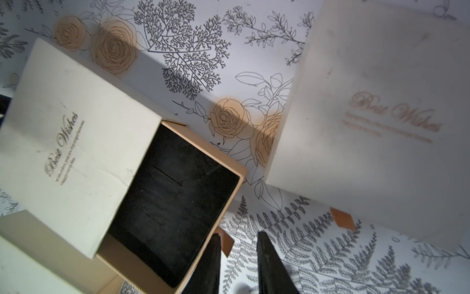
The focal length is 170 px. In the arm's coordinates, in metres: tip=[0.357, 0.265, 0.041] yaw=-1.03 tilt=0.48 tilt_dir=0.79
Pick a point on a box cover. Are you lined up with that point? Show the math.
Box cover: at (80, 125)
Spot straight below the gripper: (242, 221)
Offset right in the picture ≈ -0.095 m
Offset up in the picture ≈ 0.063 m
Picture right, in the arm's axes = (cos(yaw), sin(yaw)) = (cos(-1.03), sin(-1.03)) = (0.515, -0.857)
Picture up, in the arm's axes = (-sin(yaw), cos(yaw)) = (0.857, 0.515)
Move = offset right · picture right + offset up · picture up = -0.095 · (0.515, -0.857) + 0.063 · (0.857, 0.515) = (0.005, 0.114) m
Target = tip + move = (0.357, 0.265) + (0.005, 0.114) = (0.362, 0.379) m
Length of the move = √(0.005² + 0.114²) = 0.114 m
Lined up (within 0.02 m)? 0.114 ≥ 0.02, so no
